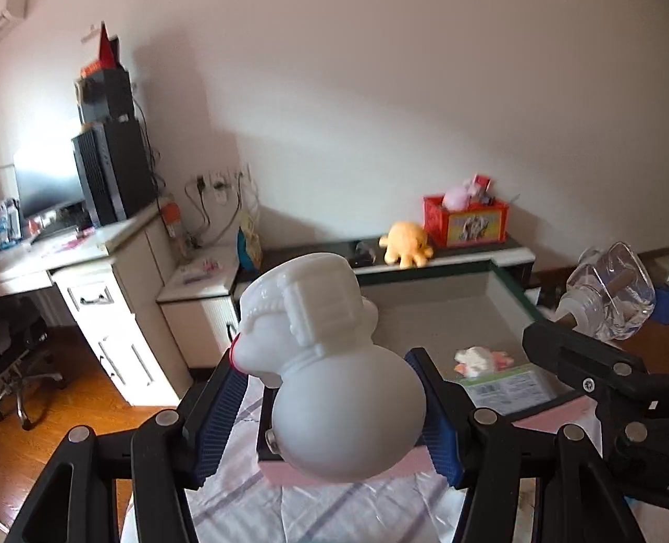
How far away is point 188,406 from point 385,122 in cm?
131.2

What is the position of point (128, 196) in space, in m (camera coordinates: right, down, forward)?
(-0.732, -0.271, 0.952)

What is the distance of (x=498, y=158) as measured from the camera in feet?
4.228

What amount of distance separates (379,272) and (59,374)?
1.744m

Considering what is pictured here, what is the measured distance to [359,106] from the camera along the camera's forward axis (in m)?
1.156

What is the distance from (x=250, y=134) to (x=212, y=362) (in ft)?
3.046

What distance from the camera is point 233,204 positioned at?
1270 mm

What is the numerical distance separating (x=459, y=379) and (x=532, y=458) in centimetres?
22.2

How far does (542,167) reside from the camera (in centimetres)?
131.8

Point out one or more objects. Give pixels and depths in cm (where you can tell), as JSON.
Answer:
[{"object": "storage box", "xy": [513, 288], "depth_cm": 33.7}, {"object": "white moulded plastic figurine bottle", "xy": [325, 371], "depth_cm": 7.0}, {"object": "checked bedsheet", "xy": [247, 517], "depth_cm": 18.5}, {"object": "clear glass bottle", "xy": [607, 299]}]

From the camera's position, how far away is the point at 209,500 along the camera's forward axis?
19.6 cm

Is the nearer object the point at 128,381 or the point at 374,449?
the point at 374,449

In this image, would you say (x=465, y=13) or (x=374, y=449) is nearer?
(x=374, y=449)

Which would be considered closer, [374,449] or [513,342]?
[374,449]

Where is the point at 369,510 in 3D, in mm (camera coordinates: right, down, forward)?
(28, 178, 190)

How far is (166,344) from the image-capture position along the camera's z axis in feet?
3.488

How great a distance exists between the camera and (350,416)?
2.59 inches

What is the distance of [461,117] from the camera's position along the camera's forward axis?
120.0 cm
